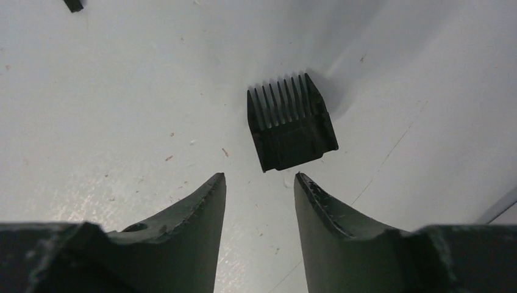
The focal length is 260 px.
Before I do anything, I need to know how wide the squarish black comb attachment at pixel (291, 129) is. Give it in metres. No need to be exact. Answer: Roughly 0.05 m.
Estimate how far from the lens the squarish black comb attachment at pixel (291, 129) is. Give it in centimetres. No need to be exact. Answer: Roughly 17 cm.
